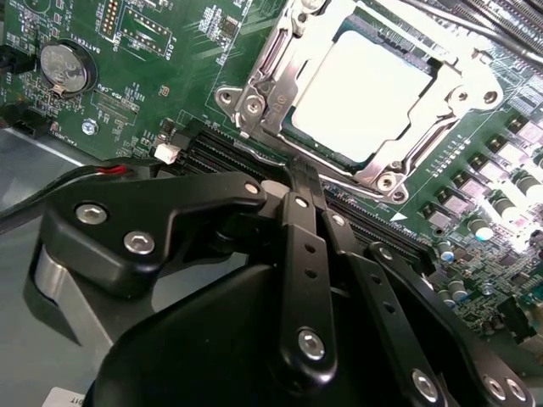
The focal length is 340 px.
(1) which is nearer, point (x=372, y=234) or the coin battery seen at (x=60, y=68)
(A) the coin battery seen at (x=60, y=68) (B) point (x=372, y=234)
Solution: A
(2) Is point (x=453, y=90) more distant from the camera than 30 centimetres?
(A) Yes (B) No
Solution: B
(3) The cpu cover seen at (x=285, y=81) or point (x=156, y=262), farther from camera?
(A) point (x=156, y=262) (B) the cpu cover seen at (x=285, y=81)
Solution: B
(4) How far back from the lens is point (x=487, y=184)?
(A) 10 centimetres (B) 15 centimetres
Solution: B
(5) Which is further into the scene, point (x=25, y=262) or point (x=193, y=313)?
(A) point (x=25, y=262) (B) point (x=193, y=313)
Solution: A
